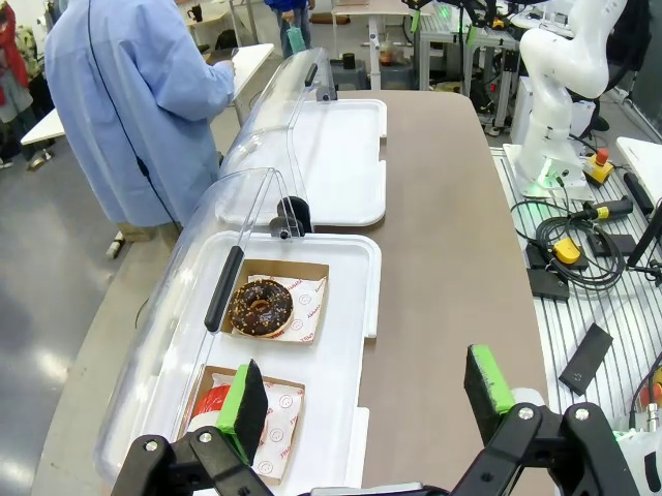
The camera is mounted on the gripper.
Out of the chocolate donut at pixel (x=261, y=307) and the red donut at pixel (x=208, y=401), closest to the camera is the red donut.
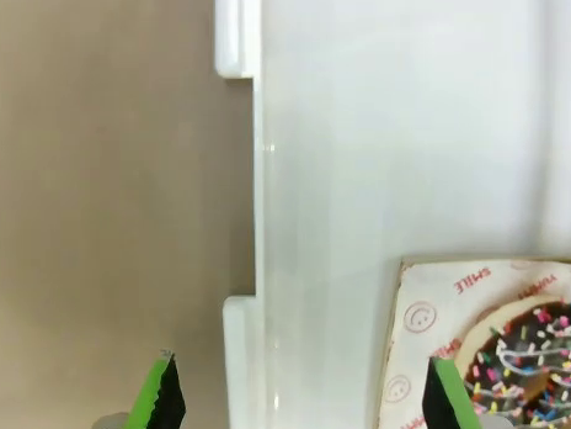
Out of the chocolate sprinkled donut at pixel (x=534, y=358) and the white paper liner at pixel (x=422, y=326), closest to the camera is the chocolate sprinkled donut.
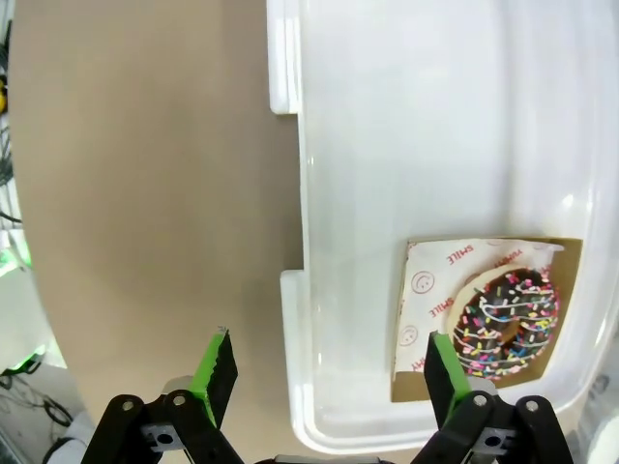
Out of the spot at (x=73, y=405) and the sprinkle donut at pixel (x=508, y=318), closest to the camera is the sprinkle donut at pixel (x=508, y=318).
